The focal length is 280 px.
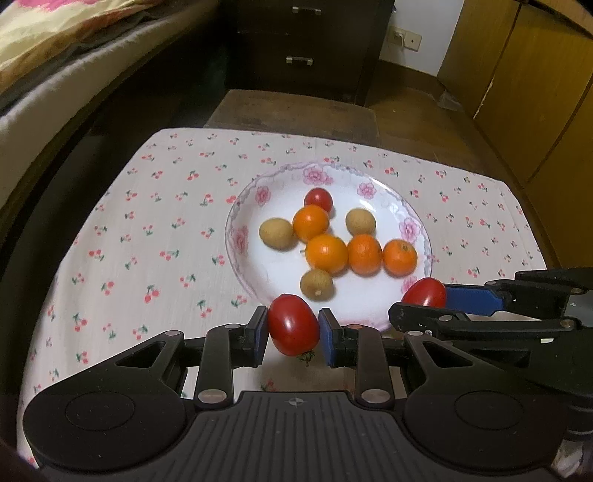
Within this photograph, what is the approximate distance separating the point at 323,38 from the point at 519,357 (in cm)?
99.6

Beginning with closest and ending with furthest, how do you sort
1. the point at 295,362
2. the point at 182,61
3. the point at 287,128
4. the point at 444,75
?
the point at 295,362 → the point at 287,128 → the point at 182,61 → the point at 444,75

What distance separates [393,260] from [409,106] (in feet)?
3.76

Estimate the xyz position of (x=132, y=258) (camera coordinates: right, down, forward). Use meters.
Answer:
(-0.154, 0.008, 0.229)

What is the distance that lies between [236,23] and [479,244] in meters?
0.94

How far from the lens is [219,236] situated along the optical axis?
0.847ft

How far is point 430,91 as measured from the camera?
117.7 cm

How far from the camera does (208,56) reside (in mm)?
651

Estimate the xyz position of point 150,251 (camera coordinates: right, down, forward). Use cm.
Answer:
(-13.8, 0.1, 23.7)

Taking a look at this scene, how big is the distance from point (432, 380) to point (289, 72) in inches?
40.66

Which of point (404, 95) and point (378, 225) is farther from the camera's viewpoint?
point (404, 95)

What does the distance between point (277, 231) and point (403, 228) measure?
127mm

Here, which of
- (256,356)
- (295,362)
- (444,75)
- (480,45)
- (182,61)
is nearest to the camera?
(256,356)

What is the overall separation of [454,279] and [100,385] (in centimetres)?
30.3

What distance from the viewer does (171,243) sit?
0.806 ft

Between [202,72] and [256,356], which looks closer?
[256,356]

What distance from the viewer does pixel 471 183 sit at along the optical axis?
0.35 m

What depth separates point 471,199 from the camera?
33.2cm

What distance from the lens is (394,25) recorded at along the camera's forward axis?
0.92 meters

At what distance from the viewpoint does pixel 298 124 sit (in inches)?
15.65

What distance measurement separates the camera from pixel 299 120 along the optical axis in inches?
15.92

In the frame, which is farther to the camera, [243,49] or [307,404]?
[243,49]

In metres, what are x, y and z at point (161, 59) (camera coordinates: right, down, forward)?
(-0.268, -0.379, 0.407)
